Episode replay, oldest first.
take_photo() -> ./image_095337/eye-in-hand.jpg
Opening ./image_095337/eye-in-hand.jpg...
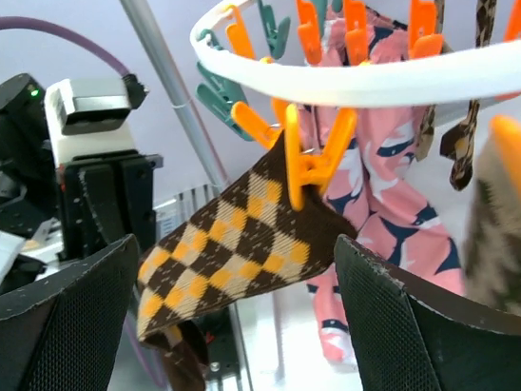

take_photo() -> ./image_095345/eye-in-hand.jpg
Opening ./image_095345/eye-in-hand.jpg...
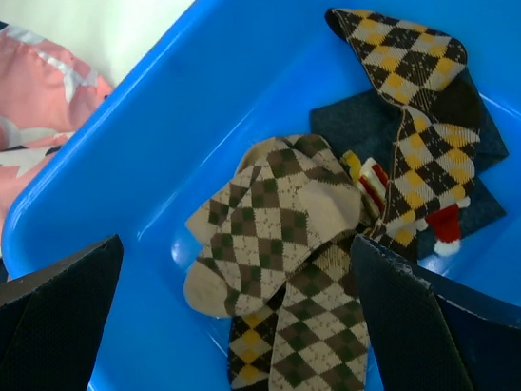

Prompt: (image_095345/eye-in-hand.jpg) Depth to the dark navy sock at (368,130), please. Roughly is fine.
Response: The dark navy sock at (368,130) sits about 327 millimeters away.

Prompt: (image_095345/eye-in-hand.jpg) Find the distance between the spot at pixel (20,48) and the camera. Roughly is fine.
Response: About 393 millimeters from the camera.

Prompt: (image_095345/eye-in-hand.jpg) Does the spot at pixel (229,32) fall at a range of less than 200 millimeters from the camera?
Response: No.

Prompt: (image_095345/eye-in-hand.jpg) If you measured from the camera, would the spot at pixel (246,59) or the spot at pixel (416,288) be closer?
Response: That would be the spot at pixel (416,288).

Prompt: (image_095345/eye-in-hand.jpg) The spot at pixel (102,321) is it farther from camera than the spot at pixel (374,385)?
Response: No.

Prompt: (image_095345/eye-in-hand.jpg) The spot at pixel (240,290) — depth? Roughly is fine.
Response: The spot at pixel (240,290) sits about 317 millimeters away.

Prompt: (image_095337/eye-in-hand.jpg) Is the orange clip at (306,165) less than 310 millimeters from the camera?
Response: Yes.

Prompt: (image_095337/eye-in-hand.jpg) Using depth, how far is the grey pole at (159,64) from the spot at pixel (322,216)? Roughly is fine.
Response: Somewhere around 236 millimeters.

